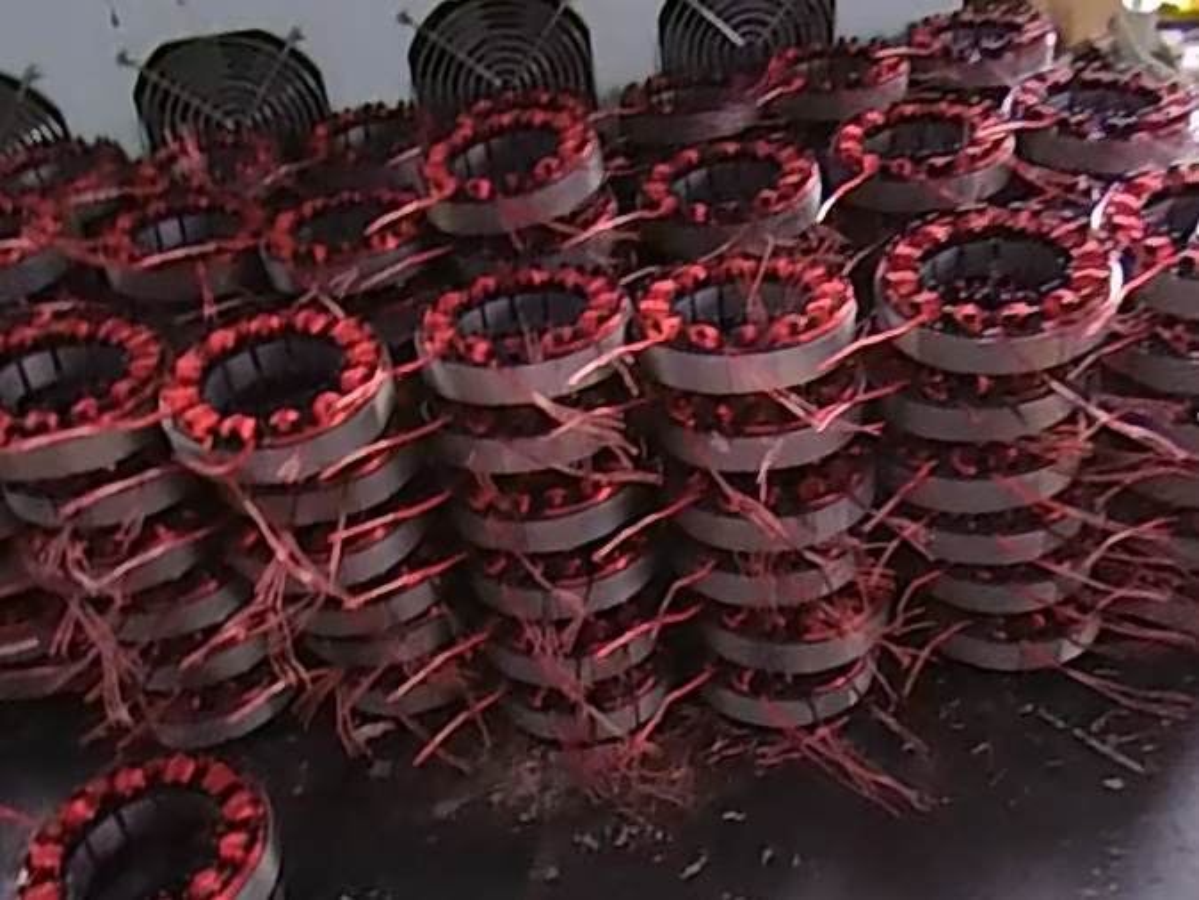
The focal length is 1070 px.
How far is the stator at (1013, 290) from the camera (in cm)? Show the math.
Endpoints: (873, 290), (1121, 290)
Physical span: about 9.8 cm
Apparent span = 1121 - 873 = 248 px
Depth = focal length * physical span / apparent span = 1070 * 9.8 / 248 = 42.3 cm
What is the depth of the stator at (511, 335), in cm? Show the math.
Endpoints: (416, 335), (625, 335)
Physical span: about 8.7 cm
Apparent span = 625 - 416 = 209 px
Depth = focal length * physical span / apparent span = 1070 * 8.7 / 209 = 44.5 cm
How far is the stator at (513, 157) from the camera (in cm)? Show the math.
Endpoints: (420, 167), (604, 167)
Physical span: about 9.0 cm
Apparent span = 604 - 420 = 184 px
Depth = focal length * physical span / apparent span = 1070 * 9.0 / 184 = 52.3 cm
